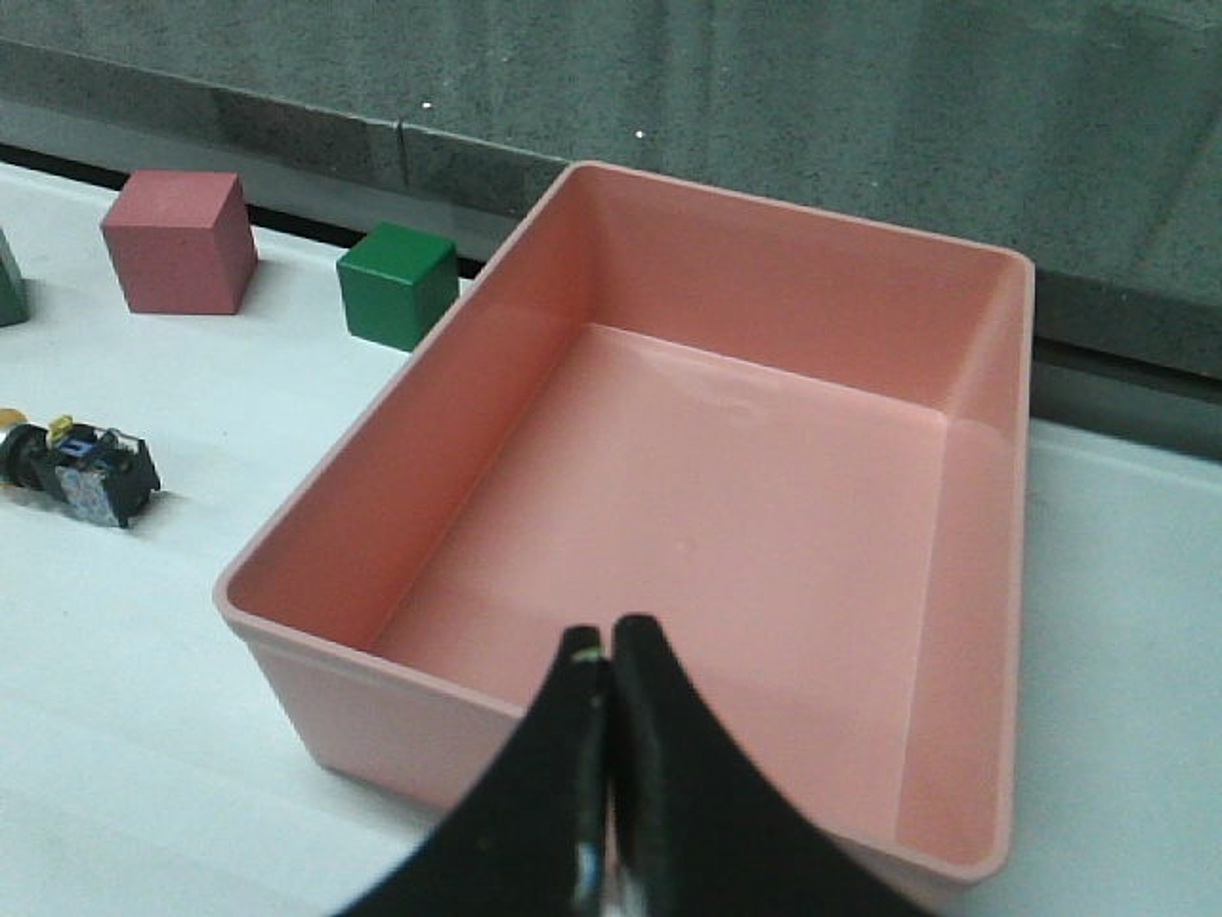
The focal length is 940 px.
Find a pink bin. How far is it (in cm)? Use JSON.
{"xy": [728, 415], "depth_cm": 51.0}
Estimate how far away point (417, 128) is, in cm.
53.4
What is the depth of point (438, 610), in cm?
40.7
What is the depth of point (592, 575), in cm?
42.6
